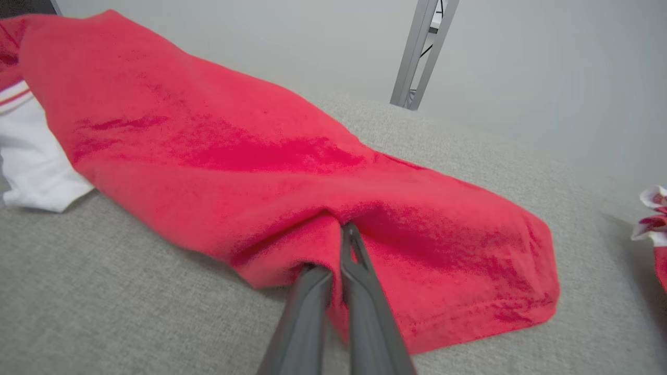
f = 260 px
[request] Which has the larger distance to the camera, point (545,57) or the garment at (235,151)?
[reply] Point (545,57).
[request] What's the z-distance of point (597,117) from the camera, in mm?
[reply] 470 millimeters.
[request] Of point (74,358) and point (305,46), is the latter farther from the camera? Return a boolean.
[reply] True
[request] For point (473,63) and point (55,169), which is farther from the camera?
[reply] Point (473,63).
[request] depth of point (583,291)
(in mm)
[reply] 146 millimeters.
